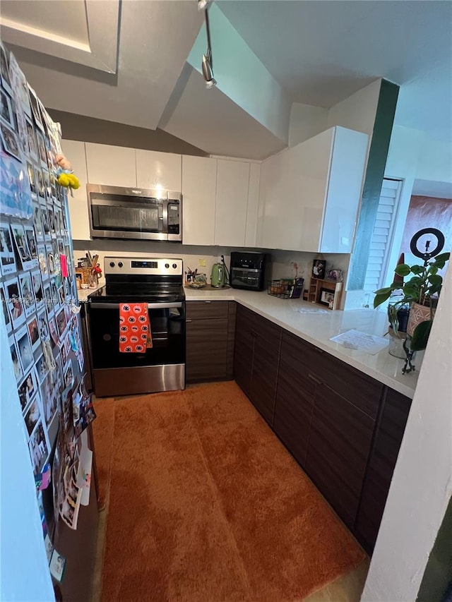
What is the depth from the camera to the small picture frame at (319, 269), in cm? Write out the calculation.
Edges: (319, 259), (319, 278)
True size parallel to the image plane ≈ 17.0 cm
Apparent size = 278 - 259 = 19 px
Focal length ≈ 250 px
Depth = focal length * true size / apparent size = 250 * 17.0 / 19 = 223.7 cm
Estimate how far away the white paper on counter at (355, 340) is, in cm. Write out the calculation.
Edges: (335, 335), (385, 347)
True size parallel to the image plane ≈ 27.9 cm
Apparent size = sqrt((385 - 335)^2 + (347 - 335)^2) = 51 px
Depth = focal length * true size / apparent size = 250 * 27.9 / 51 = 136.8 cm
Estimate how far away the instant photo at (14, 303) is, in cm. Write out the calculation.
Edges: (10, 279), (19, 326)
True size parallel to the image plane ≈ 9.4 cm
Apparent size = sqrt((19 - 10)^2 + (326 - 279)^2) = 48 px
Depth = focal length * true size / apparent size = 250 * 9.4 / 48 = 49.0 cm
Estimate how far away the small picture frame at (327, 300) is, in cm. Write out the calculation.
Edges: (331, 290), (329, 308)
True size parallel to the image plane ≈ 14.8 cm
Apparent size = sqrt((331 - 329)^2 + (308 - 290)^2) = 18 px
Depth = focal length * true size / apparent size = 250 * 14.8 / 18 = 205.6 cm
